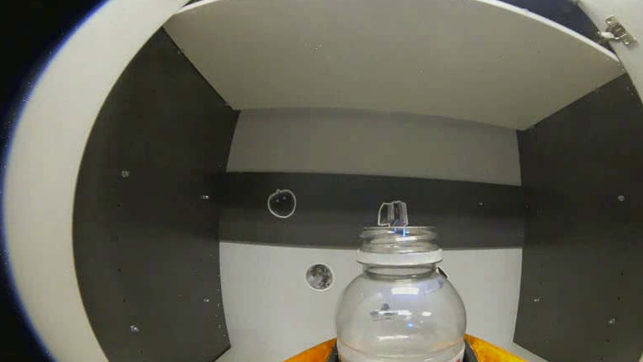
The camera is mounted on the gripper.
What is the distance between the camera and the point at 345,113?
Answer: Depth: 38.9 centimeters.
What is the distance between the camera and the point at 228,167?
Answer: Depth: 39.6 centimeters.
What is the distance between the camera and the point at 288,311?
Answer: Depth: 34.3 centimeters.
